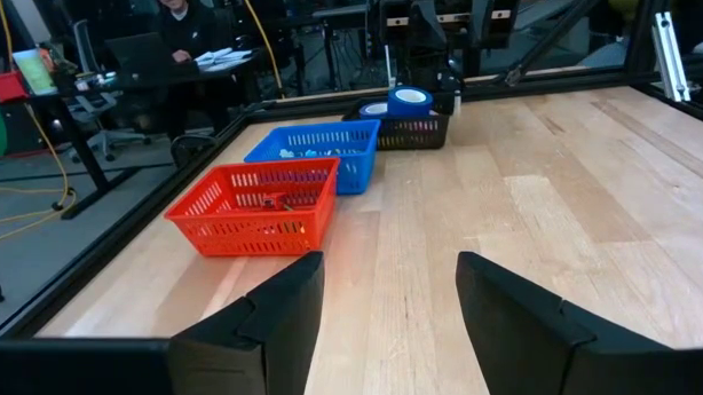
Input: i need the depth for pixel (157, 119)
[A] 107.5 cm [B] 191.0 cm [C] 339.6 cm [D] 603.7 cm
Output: C
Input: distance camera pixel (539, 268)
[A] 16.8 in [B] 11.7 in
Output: B
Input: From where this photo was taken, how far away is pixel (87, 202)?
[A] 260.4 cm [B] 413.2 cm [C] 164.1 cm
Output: A
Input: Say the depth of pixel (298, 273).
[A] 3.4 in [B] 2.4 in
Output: A
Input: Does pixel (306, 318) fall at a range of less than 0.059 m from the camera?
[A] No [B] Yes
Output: A
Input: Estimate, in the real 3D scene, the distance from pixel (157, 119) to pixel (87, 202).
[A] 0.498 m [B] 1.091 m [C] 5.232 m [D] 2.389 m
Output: B
